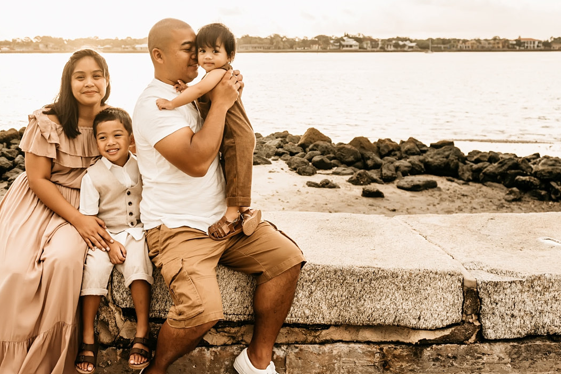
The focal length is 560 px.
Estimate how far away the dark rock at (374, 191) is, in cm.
845.3
